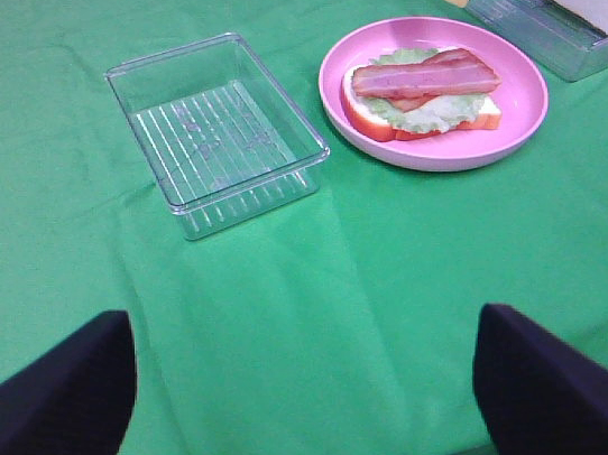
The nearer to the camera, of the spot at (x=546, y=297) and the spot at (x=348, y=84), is the spot at (x=546, y=297).
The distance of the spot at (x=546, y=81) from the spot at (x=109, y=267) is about 45.7 cm.
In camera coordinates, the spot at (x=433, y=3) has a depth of 65.4 cm.
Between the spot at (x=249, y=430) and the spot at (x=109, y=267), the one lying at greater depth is the spot at (x=109, y=267).
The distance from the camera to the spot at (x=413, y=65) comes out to 51.8 cm.
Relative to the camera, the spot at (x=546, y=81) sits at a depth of 56.4 cm.
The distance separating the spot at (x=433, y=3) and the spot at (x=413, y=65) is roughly 18.5 cm.
